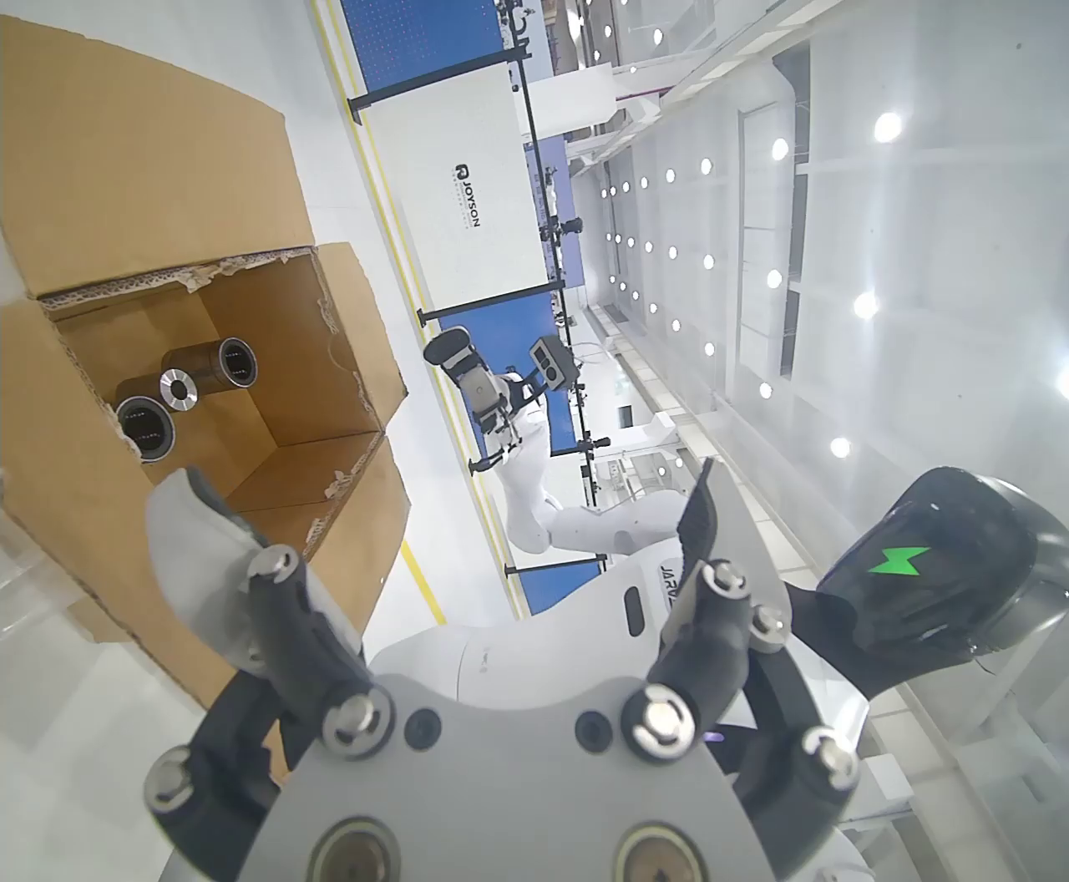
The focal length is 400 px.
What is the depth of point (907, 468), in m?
4.062
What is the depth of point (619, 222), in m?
7.669
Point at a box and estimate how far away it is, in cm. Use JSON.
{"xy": [154, 219], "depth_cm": 21.9}
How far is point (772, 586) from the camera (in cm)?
8.6
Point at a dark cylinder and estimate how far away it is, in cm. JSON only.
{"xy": [220, 366], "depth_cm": 36.7}
